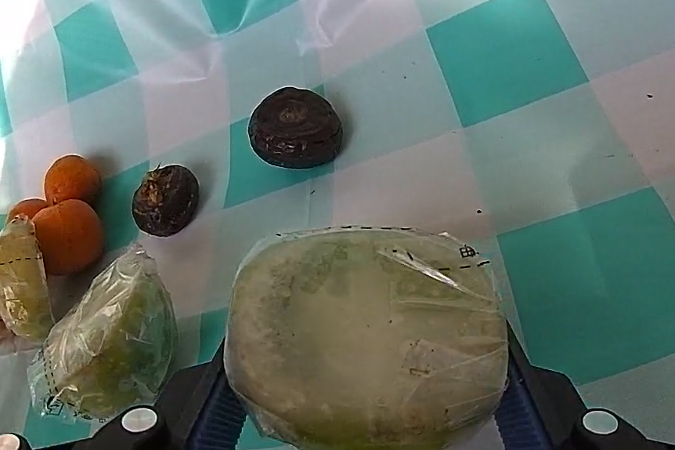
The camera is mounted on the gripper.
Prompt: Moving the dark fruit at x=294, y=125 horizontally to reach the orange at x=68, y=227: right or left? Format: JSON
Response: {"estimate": "left"}

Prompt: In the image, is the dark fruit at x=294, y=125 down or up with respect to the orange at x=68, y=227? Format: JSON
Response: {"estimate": "up"}

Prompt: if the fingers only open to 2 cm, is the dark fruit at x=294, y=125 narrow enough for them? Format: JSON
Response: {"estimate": false}

